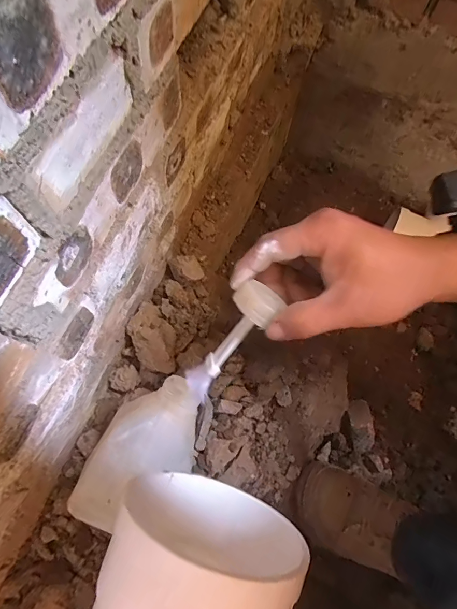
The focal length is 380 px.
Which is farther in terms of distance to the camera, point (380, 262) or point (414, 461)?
point (414, 461)

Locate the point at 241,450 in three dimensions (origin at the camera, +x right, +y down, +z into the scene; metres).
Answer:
(0.015, 0.168, 0.431)

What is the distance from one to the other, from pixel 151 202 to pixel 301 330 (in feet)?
0.661

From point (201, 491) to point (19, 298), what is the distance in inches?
7.23

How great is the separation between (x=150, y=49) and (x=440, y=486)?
754 mm

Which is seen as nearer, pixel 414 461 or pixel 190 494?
pixel 190 494

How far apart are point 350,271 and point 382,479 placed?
1.668ft

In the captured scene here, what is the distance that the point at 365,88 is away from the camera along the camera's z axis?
0.649 meters

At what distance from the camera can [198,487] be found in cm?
27.7

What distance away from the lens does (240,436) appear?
443mm

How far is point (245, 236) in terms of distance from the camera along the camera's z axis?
2.480 feet

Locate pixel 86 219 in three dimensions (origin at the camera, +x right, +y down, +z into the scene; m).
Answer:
(-0.101, -0.061, 0.269)

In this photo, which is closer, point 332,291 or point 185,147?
point 332,291

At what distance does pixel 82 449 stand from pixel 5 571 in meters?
0.127

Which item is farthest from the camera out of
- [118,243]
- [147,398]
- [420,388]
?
[420,388]

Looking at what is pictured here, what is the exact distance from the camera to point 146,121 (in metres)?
0.291

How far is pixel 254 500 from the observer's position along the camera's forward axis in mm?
281

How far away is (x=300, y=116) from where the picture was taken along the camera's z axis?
0.736 meters

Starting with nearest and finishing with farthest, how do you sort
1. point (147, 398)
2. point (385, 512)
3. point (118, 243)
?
point (118, 243)
point (147, 398)
point (385, 512)

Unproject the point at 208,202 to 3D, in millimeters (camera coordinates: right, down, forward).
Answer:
(-29, -145, 530)

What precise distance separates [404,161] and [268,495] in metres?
0.661

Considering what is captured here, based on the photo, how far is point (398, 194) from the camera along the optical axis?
0.810 metres

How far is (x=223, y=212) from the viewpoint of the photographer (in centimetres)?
54.7
